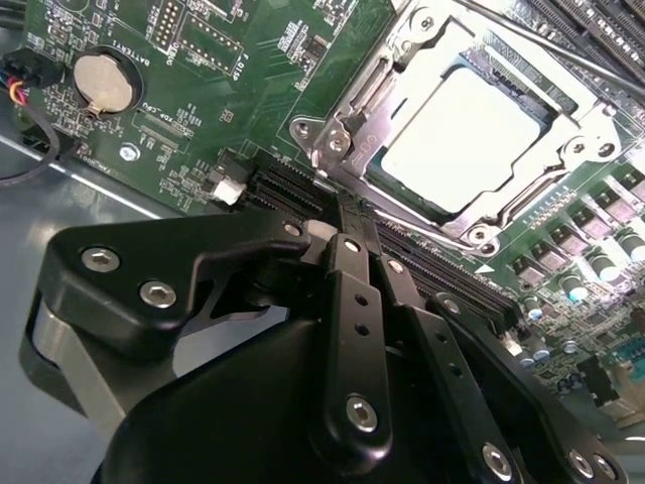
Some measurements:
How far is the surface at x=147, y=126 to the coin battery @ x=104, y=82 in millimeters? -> approximately 21 mm
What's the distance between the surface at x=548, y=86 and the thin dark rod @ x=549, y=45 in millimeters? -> approximately 13 mm
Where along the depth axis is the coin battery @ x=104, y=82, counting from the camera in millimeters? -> approximately 135 mm
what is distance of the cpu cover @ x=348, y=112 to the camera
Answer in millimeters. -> approximately 135 mm
